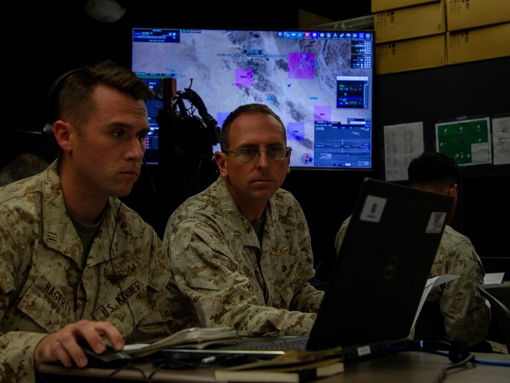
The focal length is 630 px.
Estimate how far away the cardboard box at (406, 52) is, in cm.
352.5
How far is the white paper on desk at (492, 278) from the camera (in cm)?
267.8
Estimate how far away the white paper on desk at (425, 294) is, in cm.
138.9
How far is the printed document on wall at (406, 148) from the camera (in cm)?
353.3
